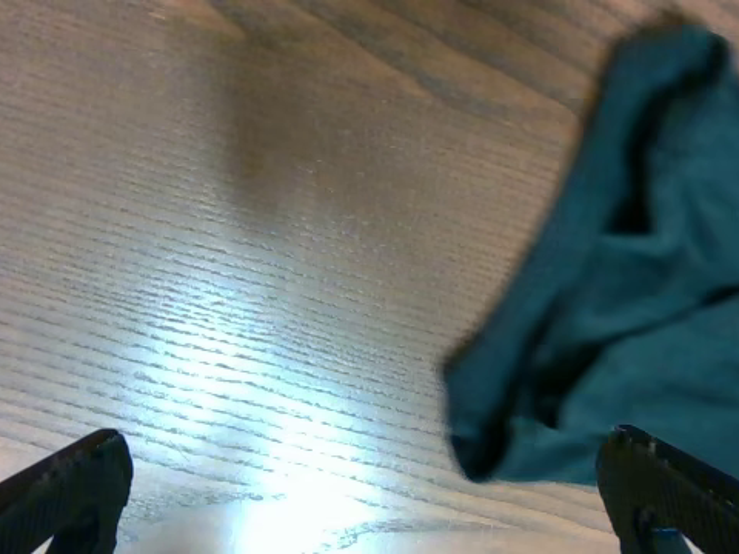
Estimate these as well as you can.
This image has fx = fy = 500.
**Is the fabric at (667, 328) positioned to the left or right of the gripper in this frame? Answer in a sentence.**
For alignment with the fabric, the direction of travel is right.

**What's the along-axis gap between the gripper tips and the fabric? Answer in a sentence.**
The gripper's remaining advance to be level with the fabric is 5.0 inches.

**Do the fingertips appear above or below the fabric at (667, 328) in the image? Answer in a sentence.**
The fingertips appear below the fabric at (667, 328) in the image.

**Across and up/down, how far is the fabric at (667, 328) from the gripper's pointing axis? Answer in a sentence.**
Move the gripper 5.5 inches to the right and 2.0 inches down.

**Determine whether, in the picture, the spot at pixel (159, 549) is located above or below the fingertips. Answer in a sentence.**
The spot at pixel (159, 549) appears below the fingertips in the picture.

